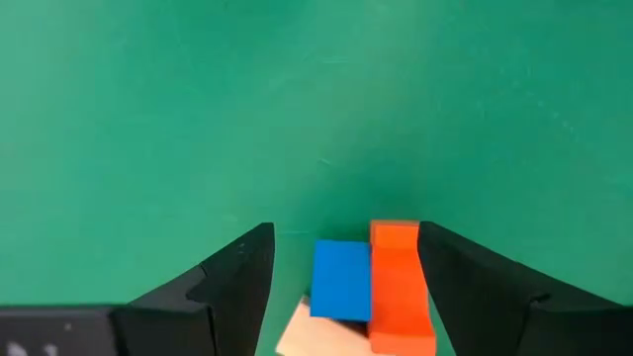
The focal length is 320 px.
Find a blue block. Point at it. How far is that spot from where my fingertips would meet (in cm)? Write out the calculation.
Where the fingertips would meet: at (348, 237), depth ≈ 11.0 cm
Blue block: at (340, 280), depth ≈ 15.7 cm
Ahead = object depth - fingertip depth = 15.7 - 11.0 = 4.7 cm
Right of the fingertips ≈ 0.0 cm
Down from the fingertips ≈ 2.9 cm
Straight-line distance = √(ahead² + right² + down²) = √(4.7² + 0.0² + 2.9²) = 5.5 cm
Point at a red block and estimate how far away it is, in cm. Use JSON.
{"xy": [402, 287], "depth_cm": 15.9}
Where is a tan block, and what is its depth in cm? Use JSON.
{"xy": [316, 335], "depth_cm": 16.2}
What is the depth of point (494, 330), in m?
0.067
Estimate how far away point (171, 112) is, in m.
0.182
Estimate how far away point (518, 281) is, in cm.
6.3
